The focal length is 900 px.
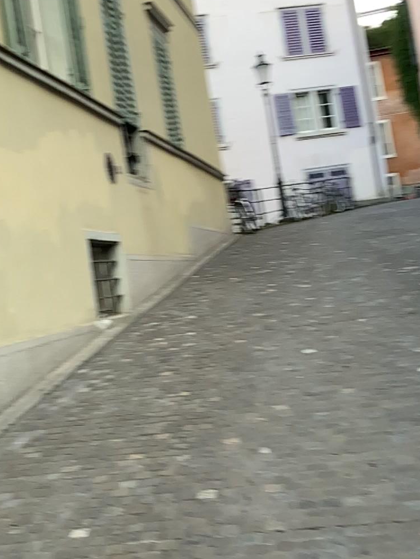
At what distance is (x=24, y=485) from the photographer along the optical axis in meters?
4.41

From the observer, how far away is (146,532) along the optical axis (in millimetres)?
3684

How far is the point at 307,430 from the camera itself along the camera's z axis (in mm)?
4781

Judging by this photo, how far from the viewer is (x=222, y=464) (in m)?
4.41

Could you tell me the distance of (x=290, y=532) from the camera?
3.56m
